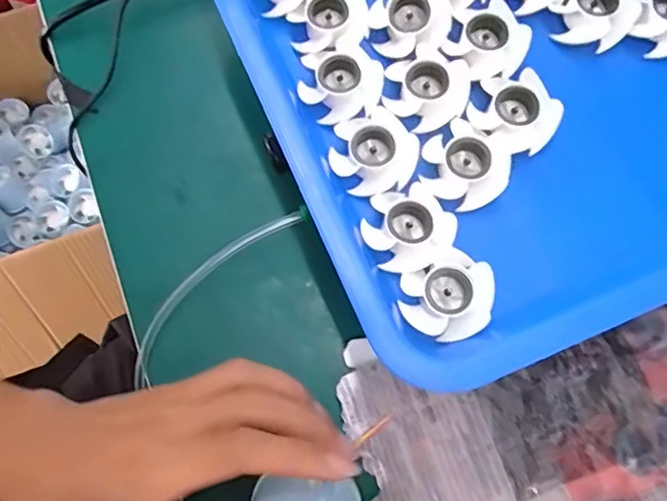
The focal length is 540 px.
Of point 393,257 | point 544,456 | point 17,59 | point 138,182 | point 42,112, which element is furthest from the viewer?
point 42,112

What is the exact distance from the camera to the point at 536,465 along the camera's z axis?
30.3 centimetres

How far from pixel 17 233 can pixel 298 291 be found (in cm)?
66.9

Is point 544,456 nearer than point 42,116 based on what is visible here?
Yes

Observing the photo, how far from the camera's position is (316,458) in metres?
0.213

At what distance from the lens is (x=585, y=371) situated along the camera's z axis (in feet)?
1.017

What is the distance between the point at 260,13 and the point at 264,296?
0.166m

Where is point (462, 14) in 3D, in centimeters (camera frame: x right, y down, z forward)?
(7.0, -12.9, 30.4)

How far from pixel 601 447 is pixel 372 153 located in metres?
0.210

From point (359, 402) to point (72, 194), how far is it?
0.668 m

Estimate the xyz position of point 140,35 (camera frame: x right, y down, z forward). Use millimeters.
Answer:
(-141, -156, 395)

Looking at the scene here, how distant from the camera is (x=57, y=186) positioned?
2.747ft

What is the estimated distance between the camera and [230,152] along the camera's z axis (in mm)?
358

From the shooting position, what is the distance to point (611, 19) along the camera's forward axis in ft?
0.959

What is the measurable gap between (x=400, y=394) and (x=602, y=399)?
11.4 centimetres

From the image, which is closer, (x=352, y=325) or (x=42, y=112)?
(x=352, y=325)

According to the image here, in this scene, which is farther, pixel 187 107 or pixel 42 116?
pixel 42 116

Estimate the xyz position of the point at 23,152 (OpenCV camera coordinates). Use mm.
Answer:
(-507, -160, 870)

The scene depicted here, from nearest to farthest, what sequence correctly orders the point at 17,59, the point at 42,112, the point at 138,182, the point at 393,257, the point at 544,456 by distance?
the point at 393,257
the point at 544,456
the point at 138,182
the point at 17,59
the point at 42,112

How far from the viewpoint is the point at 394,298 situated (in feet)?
0.882

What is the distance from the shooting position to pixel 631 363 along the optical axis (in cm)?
31.2

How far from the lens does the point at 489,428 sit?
30.6 cm

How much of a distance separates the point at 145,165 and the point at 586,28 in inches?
10.91
